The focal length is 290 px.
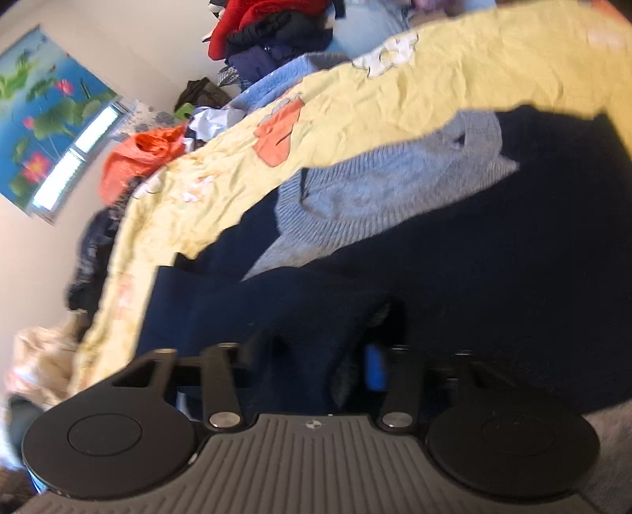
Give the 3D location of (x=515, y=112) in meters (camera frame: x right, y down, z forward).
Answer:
(0.150, -0.113, 0.157)

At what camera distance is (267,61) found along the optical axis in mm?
1132

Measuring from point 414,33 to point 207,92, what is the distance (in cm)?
229.3

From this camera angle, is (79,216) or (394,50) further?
(79,216)

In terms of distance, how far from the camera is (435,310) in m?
0.140

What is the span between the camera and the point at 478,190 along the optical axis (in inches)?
6.02

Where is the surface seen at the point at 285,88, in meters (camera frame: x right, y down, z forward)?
(-0.056, -0.369, 0.537)

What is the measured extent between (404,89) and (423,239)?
0.186 m

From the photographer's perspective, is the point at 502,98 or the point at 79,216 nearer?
the point at 502,98

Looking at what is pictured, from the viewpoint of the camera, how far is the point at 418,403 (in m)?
0.062

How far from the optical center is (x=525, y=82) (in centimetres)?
16.3

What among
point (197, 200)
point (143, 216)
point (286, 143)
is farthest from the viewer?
point (143, 216)

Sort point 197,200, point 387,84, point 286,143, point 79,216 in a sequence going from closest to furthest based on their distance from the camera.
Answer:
1. point 387,84
2. point 286,143
3. point 197,200
4. point 79,216

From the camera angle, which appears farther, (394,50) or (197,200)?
(197,200)

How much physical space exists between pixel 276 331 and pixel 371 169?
0.154 meters

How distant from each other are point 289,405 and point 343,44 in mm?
1554

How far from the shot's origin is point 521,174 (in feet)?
0.451

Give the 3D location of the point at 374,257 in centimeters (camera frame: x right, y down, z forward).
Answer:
(3.8, -0.4, 18.0)

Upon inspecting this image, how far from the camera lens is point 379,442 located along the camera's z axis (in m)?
0.050

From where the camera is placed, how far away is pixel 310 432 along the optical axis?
0.175ft

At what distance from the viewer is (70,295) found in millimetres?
717

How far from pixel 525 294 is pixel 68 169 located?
7.914ft

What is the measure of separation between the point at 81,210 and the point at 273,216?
82.47 inches
